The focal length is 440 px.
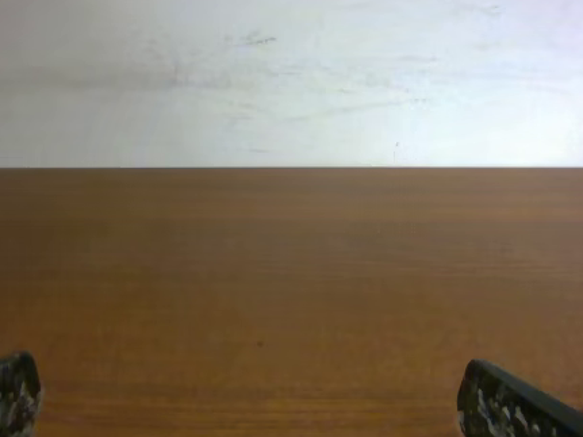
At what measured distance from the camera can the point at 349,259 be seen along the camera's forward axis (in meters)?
0.43

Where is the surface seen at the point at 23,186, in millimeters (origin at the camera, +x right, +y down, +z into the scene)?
(-365, -44, 570)

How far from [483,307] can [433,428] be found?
0.14 m

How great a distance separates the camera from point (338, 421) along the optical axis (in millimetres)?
277

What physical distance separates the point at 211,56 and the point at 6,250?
33.1cm

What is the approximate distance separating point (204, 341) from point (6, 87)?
0.48 metres

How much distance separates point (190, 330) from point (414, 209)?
0.998 feet

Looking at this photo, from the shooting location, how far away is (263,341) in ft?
1.10

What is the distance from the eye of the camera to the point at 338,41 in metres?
0.55

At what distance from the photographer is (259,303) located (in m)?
0.37

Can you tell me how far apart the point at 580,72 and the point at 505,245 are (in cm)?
27.5

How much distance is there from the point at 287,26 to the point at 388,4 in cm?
12.1

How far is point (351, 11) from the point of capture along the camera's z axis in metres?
0.53

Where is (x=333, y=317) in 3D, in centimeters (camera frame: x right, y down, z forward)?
(3.3, 8.0, 36.0)

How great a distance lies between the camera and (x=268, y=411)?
280mm

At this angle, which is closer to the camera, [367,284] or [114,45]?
[367,284]

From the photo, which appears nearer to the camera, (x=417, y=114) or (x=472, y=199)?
(x=472, y=199)

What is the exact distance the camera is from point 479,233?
0.48 metres

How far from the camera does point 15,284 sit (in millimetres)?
385

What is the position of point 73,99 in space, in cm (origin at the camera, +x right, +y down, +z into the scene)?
(-29.6, -16.2, 57.5)

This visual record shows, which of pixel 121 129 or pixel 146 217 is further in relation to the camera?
pixel 121 129

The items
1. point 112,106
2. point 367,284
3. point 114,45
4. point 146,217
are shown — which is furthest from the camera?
point 112,106

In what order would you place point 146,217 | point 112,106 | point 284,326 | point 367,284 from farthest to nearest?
point 112,106 > point 146,217 > point 367,284 > point 284,326
